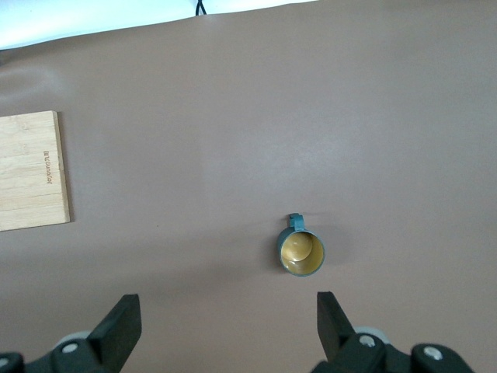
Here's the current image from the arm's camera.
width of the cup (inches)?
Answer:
I'd say 3.4 in.
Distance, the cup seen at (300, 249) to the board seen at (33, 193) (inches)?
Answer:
22.4 in
